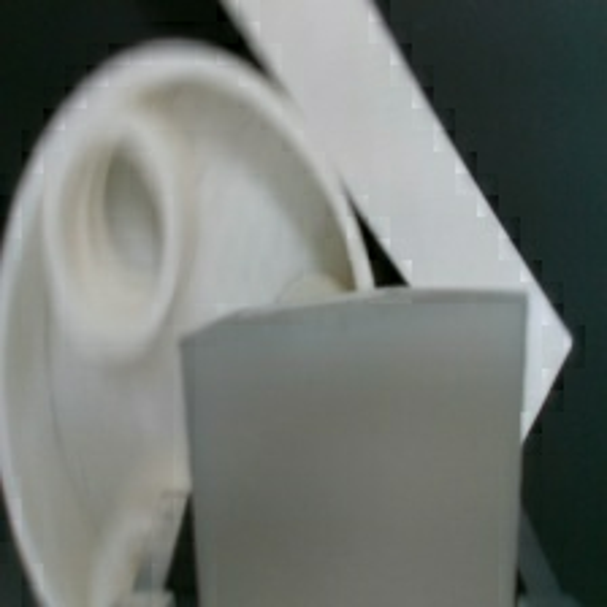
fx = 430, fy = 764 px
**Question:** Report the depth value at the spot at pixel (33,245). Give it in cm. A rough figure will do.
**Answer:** The depth is 11 centimetres.

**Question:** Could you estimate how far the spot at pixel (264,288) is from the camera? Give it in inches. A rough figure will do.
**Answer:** Its depth is about 5 inches.

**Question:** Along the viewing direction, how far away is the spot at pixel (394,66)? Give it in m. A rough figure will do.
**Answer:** Maybe 0.10 metres.

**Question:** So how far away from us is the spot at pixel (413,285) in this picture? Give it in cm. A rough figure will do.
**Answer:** About 11 centimetres.

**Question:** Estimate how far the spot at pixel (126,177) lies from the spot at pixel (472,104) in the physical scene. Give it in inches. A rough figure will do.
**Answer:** Looks like 4 inches.

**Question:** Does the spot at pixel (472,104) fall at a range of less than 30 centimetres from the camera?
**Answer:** Yes

